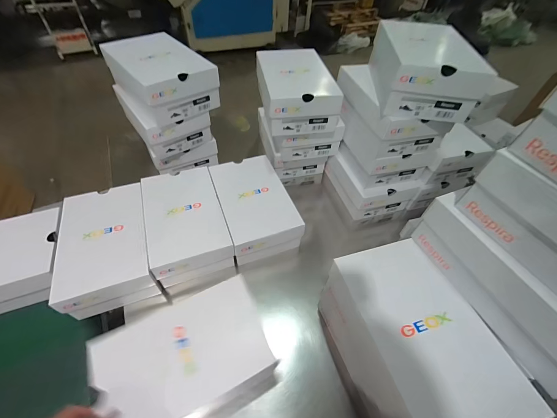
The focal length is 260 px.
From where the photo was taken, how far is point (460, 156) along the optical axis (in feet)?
2.301

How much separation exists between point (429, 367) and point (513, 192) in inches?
10.19

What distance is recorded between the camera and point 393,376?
359 millimetres

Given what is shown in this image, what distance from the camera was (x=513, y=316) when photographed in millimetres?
365

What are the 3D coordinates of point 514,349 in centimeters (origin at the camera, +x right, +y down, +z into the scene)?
(33.7, 20.0, 37.6)

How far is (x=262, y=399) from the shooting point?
51.8 centimetres

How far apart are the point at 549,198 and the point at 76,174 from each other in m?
2.575

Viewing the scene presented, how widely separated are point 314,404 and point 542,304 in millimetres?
412

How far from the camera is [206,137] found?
0.821m

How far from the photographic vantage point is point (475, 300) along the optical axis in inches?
16.32

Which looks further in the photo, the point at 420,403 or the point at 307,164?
the point at 307,164

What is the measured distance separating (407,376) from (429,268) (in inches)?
7.77

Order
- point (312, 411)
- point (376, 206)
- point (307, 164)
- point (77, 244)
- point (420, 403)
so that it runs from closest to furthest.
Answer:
point (420, 403), point (312, 411), point (77, 244), point (376, 206), point (307, 164)

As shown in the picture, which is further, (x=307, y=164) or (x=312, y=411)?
(x=307, y=164)

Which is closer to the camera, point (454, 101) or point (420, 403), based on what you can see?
point (420, 403)

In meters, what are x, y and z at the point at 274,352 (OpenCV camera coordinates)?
(-0.009, 0.313, 0.573)

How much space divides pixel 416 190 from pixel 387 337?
523 millimetres

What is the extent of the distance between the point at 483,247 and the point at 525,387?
19.8 cm

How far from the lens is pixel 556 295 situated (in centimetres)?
33.2

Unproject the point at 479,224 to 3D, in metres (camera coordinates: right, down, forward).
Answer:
(0.296, 0.023, 0.388)

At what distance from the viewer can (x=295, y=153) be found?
2.584ft

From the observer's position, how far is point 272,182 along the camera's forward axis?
0.736 metres

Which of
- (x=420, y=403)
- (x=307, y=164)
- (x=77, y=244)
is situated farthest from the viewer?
(x=307, y=164)
